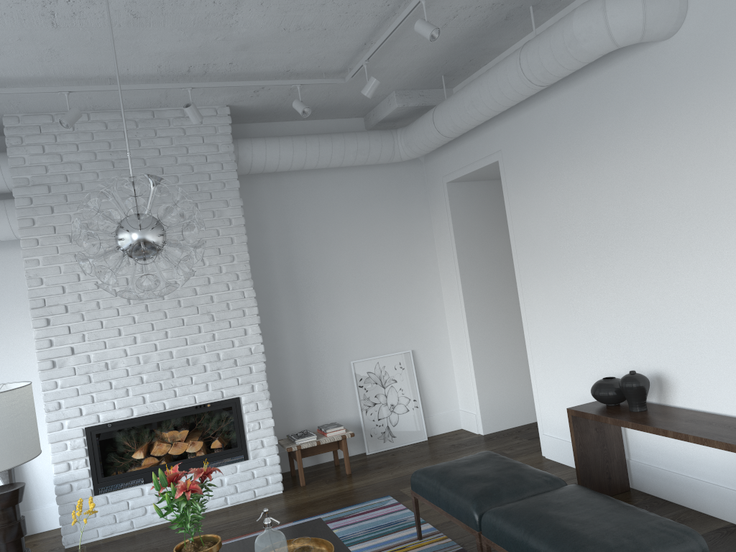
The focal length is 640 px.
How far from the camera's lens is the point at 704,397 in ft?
11.8

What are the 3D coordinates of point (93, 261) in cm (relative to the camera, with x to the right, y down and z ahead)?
(-113, -6, 262)

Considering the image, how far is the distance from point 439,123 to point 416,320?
2064mm

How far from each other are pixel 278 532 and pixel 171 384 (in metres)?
2.47

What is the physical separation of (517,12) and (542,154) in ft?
3.32

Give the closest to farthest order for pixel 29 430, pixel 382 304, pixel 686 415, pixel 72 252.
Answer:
pixel 29 430 < pixel 686 415 < pixel 72 252 < pixel 382 304

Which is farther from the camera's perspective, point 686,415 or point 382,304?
point 382,304

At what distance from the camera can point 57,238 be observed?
4758 mm

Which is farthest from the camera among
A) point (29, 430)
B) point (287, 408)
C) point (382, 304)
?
point (382, 304)

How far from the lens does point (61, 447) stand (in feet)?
15.4

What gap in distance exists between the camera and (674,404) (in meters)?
3.81

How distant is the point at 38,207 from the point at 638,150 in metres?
4.17

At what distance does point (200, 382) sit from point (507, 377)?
2.94 meters

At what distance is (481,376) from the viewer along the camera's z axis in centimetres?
612

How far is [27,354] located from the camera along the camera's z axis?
5176 millimetres

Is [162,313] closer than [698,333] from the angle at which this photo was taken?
No

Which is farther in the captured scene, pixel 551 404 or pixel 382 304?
pixel 382 304

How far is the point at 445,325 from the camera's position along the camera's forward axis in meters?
6.47

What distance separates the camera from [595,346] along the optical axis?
441 cm

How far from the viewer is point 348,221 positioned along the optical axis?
6.18 meters

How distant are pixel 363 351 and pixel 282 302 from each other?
3.03 ft

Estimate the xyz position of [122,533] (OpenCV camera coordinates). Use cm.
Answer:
(-185, 194, 481)

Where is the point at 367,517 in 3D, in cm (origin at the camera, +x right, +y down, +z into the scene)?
(0, 166, 437)
